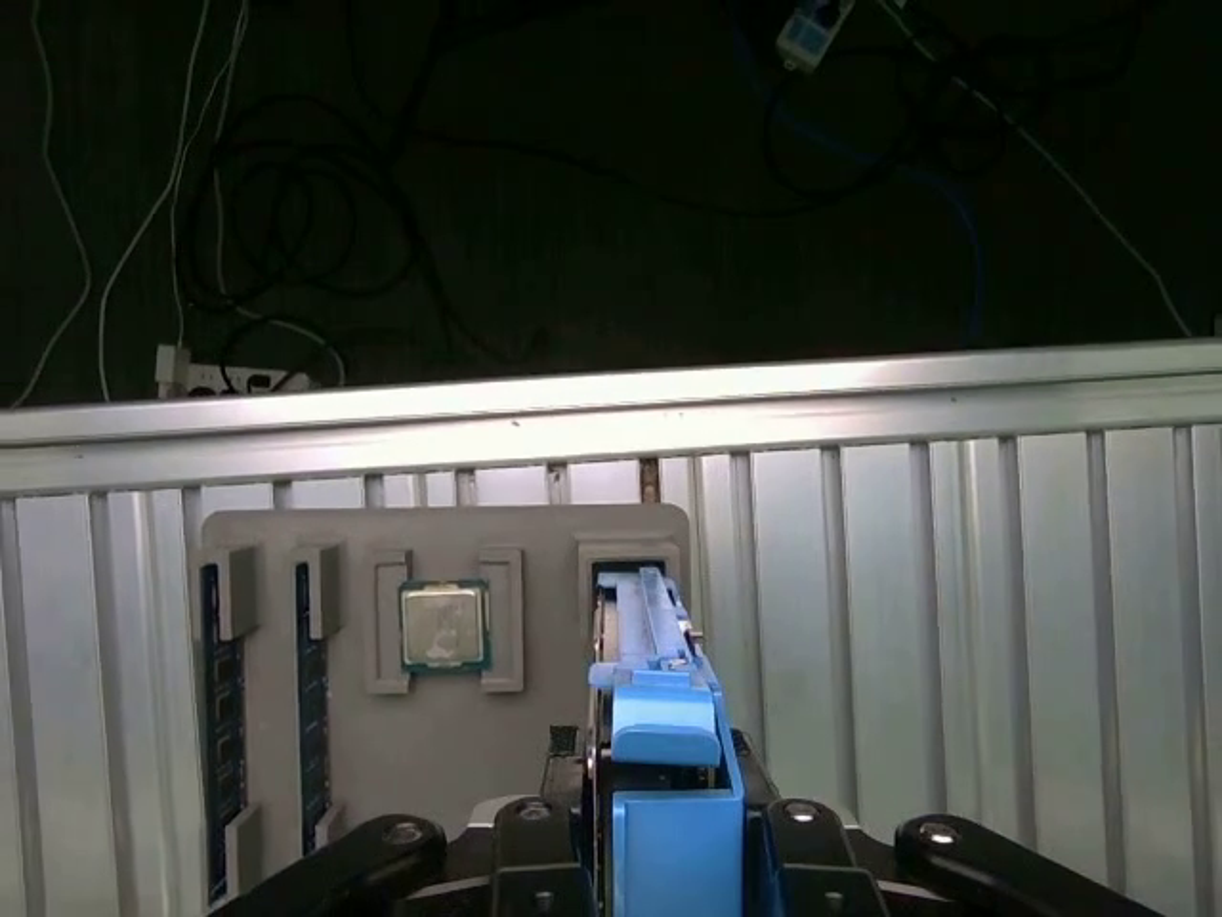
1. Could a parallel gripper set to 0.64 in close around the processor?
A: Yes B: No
B
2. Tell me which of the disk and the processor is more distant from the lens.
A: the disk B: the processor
B
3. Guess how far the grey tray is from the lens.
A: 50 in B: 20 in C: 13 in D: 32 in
C
